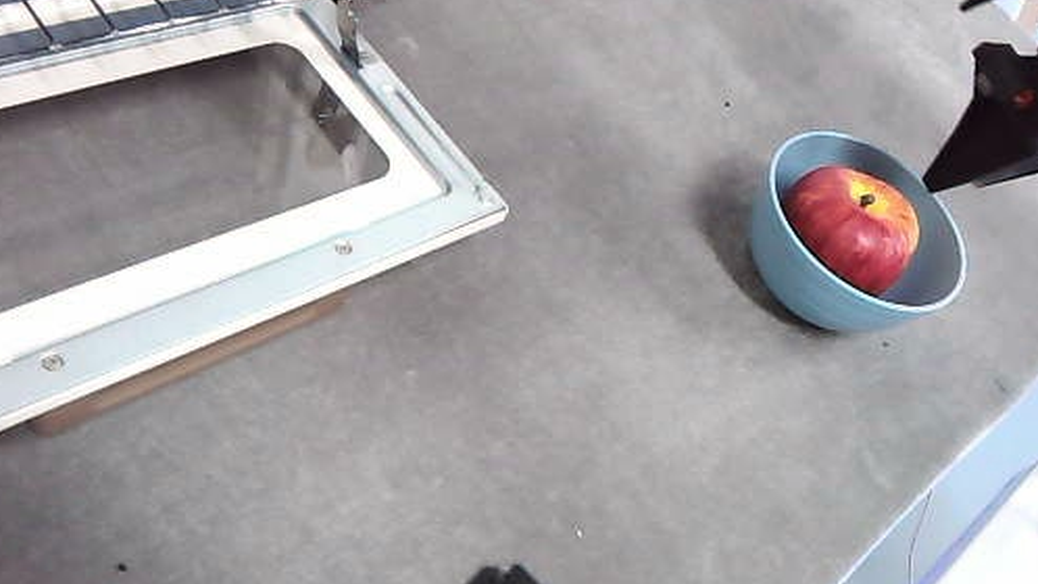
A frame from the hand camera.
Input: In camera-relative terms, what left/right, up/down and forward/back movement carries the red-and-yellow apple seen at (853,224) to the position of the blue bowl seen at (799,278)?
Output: Left 2.9 cm / down 2.9 cm / back 0.3 cm.
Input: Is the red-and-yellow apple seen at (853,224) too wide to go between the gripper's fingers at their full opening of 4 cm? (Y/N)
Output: Y.
